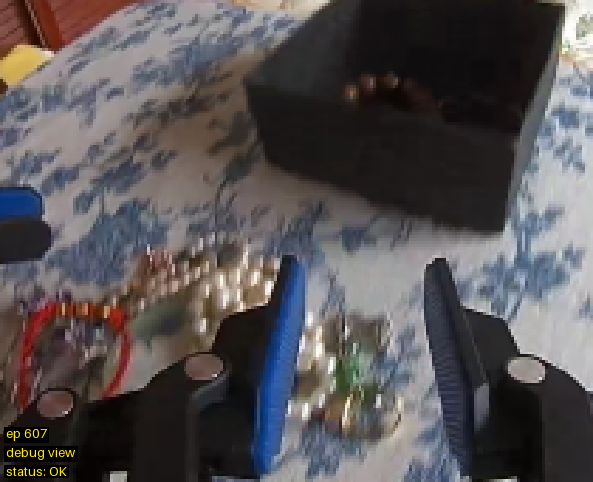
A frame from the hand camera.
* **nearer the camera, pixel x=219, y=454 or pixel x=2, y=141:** pixel x=219, y=454
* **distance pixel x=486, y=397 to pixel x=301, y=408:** 0.110 meters
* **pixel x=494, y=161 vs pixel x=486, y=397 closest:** pixel x=486, y=397
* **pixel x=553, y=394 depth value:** 0.070 meters
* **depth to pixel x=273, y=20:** 0.370 meters
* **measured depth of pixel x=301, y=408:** 0.177 meters
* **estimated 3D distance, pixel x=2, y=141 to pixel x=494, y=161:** 0.348 meters
